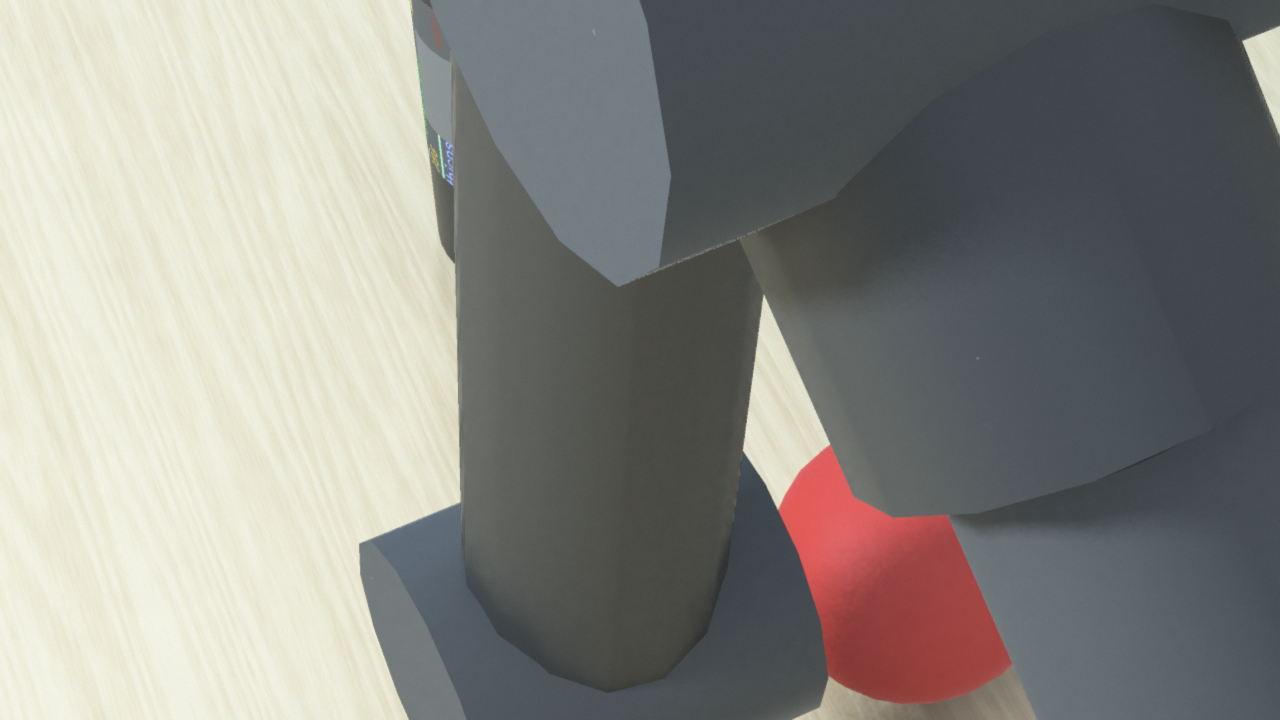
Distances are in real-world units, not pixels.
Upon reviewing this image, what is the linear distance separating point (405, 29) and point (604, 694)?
43.7 centimetres

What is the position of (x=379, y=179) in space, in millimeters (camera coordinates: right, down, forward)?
(-86, -60, 1015)

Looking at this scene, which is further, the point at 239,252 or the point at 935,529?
the point at 239,252

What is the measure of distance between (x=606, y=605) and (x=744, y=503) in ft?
0.195

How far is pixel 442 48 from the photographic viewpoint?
35.80 inches

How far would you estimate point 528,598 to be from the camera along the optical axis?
0.644 meters

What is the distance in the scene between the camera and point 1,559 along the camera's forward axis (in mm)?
919

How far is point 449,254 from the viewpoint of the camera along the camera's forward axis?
0.990 metres

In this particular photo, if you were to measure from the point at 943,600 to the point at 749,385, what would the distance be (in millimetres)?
229

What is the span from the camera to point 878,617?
2.709ft

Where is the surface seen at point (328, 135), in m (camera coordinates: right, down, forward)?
(-0.105, -0.075, 1.029)

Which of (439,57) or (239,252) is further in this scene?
(239,252)

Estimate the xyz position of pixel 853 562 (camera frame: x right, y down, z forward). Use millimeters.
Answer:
(58, 55, 827)

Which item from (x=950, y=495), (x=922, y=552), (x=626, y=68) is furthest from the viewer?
(x=922, y=552)

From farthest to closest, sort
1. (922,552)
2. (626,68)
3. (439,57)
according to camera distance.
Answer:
(439,57) → (922,552) → (626,68)

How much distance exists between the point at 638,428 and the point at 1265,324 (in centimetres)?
26.7

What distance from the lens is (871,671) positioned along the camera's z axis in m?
0.837

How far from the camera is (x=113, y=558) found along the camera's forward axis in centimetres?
91.7

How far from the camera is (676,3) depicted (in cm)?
28.6

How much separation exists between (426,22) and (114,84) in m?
0.183

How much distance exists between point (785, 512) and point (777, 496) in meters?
0.073

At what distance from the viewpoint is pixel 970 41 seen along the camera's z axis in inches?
11.94

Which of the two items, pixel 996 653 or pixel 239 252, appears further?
pixel 239 252
